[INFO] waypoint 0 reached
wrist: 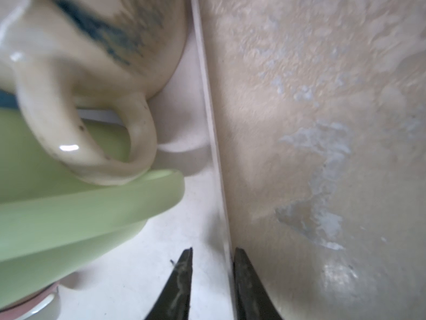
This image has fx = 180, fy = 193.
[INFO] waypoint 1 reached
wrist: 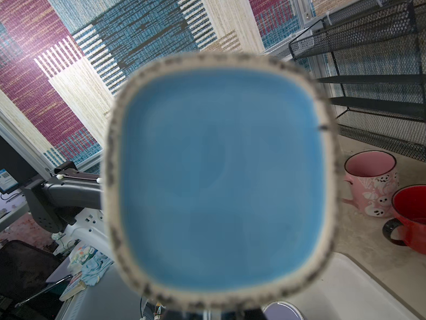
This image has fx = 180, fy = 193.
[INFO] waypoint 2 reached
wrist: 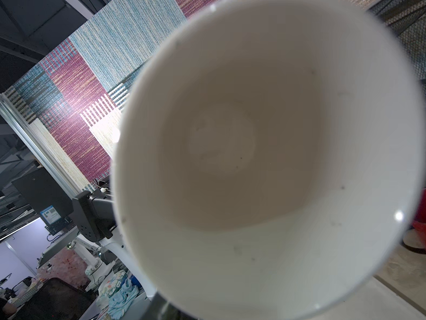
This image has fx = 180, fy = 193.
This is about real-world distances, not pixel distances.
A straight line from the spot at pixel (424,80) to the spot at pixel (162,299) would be 0.642 m long.
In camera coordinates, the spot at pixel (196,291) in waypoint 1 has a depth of 0.051 m.
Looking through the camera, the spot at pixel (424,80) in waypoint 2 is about 0.409 m away.
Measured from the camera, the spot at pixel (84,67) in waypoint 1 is 0.577 m away.
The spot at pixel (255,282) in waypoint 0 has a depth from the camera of 0.071 m.
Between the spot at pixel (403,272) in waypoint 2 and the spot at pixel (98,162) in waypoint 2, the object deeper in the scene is the spot at pixel (98,162) in waypoint 2.
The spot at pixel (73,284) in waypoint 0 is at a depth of 0.148 m.
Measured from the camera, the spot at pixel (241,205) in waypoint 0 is 0.104 m away.
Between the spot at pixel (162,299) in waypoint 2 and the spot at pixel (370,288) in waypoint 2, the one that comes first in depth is the spot at pixel (162,299) in waypoint 2.
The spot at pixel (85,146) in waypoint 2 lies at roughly 0.728 m from the camera.
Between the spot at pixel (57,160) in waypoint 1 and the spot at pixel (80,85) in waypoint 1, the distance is 0.268 m.
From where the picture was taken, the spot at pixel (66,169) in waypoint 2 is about 0.740 m away.
